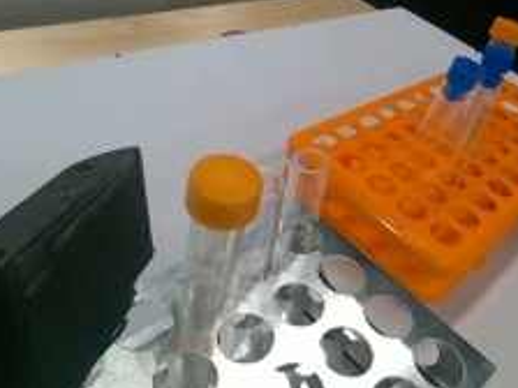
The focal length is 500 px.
If the orange cap @ (225, 188) and the blue cap @ (465, 70) were slid sideways until both sat on one line of sight from the camera, which would block the view of the other, the blue cap @ (465, 70) or the orange cap @ (225, 188)?
the orange cap
Would shoving the blue cap @ (465, 70) leftward bring it closer to the middle of the picture?
yes
If someone named the wrong side of the orange cap @ (225, 188) for the blue cap @ (465, 70) from the camera's view, which side would the error say: left or right?
left
If the two were slid sideways, each keeping its distance from the camera, until they overlapped in the picture, which of the blue cap @ (465, 70) or the orange cap @ (225, 188) would be partly hidden?
the blue cap
